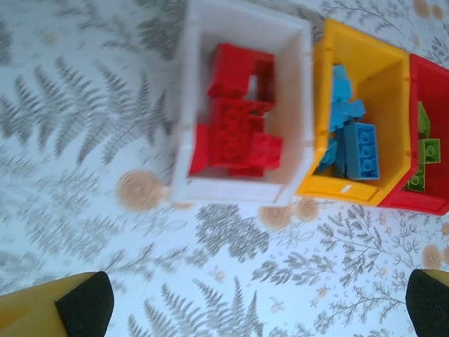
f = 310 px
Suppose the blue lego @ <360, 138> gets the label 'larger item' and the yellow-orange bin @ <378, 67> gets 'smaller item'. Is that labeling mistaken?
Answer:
yes
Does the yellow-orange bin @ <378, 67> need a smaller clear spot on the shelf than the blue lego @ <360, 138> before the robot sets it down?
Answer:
no
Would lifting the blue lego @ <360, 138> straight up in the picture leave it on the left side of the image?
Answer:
no
